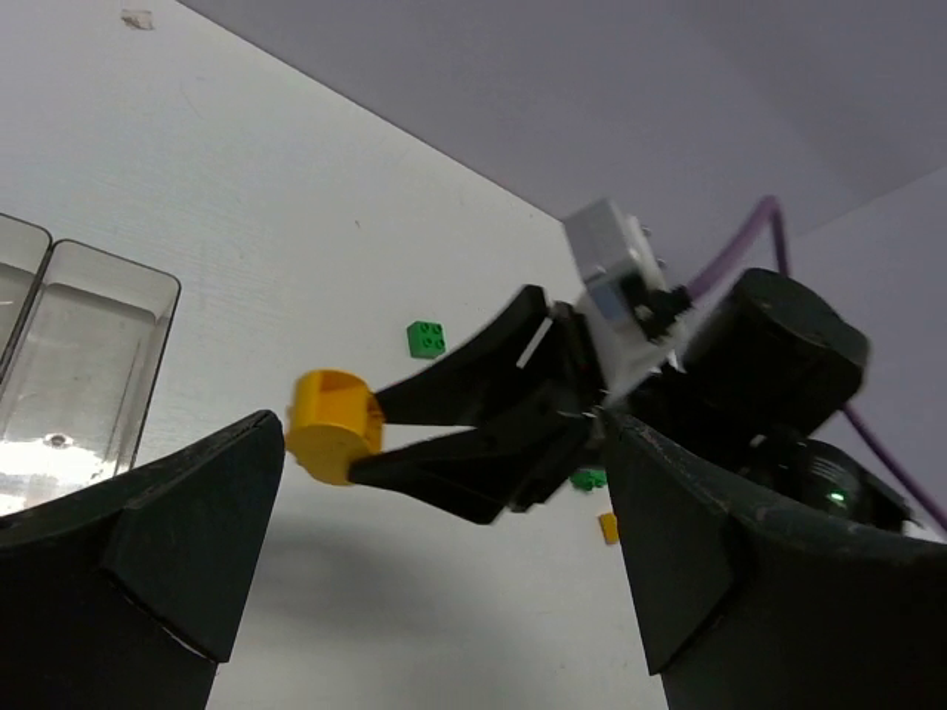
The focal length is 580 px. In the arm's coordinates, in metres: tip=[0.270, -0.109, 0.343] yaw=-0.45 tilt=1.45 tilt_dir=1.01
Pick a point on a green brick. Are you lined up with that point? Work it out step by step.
Green brick: pixel (425, 336)
Where the gripper would land if lowered vertically: (123, 582)
Offset right in the image ≈ 0.206 m
Offset up in the image ≈ 0.255 m
Image right, in the arm's axes = (cos(yaw), sin(yaw)) = (cos(-0.45), sin(-0.45)) = (0.900, -0.435)
Image up, in the arm's axes = (-sin(yaw), cos(yaw)) = (0.435, 0.900)
Move = offset right × image right + offset up × image up = 0.206 × (0.900, -0.435) + 0.255 × (0.435, 0.900) = (0.296, 0.140) m
Goal = tip + move = (0.270, -0.109) + (0.296, 0.140) = (0.566, 0.031) m
Distance to move = √(0.296² + 0.140²) = 0.327 m
Lined up (within 0.02 m)? 0.327 ≥ 0.02, so no
